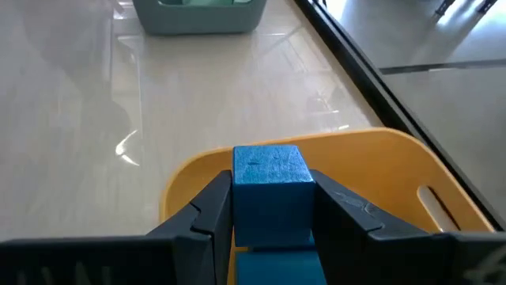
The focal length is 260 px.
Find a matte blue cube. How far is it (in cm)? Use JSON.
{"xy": [273, 197], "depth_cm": 8.8}
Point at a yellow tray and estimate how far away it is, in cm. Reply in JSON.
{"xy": [375, 159], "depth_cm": 16.4}
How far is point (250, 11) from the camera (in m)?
0.28
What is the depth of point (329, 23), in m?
0.33
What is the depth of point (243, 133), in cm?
21.7
